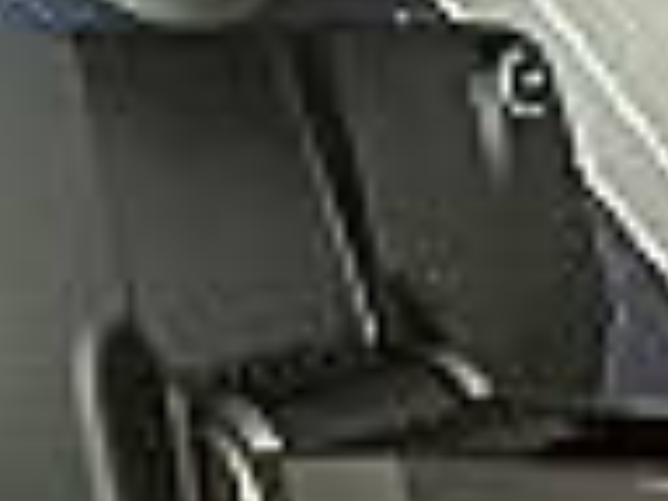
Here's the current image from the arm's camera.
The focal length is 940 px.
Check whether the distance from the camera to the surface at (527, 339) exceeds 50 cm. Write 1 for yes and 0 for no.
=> 1
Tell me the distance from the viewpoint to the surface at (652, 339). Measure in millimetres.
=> 1305
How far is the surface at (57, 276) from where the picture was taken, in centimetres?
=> 52.7
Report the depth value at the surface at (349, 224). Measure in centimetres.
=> 67.8
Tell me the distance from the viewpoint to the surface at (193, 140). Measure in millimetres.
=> 643
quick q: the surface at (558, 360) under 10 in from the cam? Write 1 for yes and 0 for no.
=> 0
